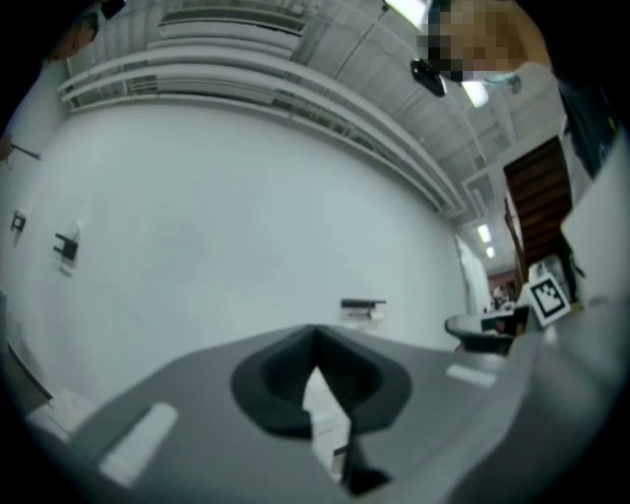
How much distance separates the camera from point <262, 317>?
23.6 in.

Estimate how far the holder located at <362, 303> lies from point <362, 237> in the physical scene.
18.6 in.

